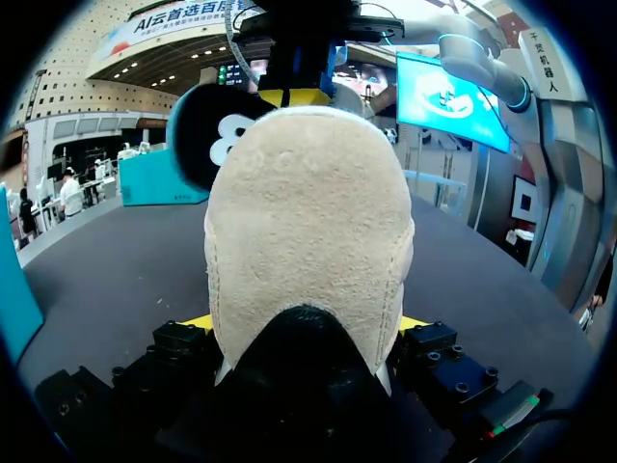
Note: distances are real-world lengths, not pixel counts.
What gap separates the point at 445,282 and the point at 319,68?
22.7cm

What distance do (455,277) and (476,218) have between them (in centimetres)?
182.9

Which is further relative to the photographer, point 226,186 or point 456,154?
point 456,154

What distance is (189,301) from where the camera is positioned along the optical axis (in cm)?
14.3

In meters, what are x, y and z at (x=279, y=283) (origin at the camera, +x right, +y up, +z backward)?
(-0.008, -0.013, -0.057)

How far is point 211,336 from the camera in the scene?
74 mm

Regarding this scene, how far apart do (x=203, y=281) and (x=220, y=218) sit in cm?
13.9

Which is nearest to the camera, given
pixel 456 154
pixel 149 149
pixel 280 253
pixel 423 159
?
pixel 280 253

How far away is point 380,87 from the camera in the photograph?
15.360 ft

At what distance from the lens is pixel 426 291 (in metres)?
0.167

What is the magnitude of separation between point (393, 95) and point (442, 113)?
15.054 feet

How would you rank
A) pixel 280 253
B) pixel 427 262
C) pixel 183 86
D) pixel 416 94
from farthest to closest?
pixel 183 86
pixel 416 94
pixel 427 262
pixel 280 253

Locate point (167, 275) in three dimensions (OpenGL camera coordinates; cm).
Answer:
(-14.2, -4.0, -17.1)

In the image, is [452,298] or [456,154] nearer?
[452,298]

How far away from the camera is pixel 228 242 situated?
60 millimetres

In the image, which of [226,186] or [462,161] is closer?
[226,186]

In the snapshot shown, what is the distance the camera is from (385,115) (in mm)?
4988

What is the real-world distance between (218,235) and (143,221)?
1.274 feet

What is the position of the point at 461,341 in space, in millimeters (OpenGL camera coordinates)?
(117, -80, -106)

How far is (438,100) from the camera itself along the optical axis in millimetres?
1025

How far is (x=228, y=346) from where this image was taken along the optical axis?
0.062m

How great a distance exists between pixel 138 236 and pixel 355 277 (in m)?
0.342

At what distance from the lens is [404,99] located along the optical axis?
112.0cm
